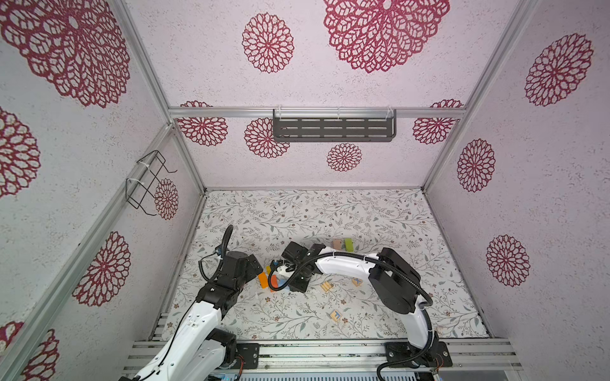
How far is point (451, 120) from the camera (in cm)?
100.0
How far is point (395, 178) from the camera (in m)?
1.254
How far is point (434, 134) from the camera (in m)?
1.051
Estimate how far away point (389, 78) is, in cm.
87.0
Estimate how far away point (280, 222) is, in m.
1.106
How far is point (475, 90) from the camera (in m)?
0.886
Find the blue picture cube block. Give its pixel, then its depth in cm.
(335, 315), 82.5 cm
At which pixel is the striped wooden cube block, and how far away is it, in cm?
(325, 286), 89.3 cm
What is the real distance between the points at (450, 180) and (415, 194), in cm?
17.2
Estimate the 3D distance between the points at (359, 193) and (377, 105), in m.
0.436
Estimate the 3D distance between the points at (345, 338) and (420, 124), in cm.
90.6
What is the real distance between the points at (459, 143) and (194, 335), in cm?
119.1
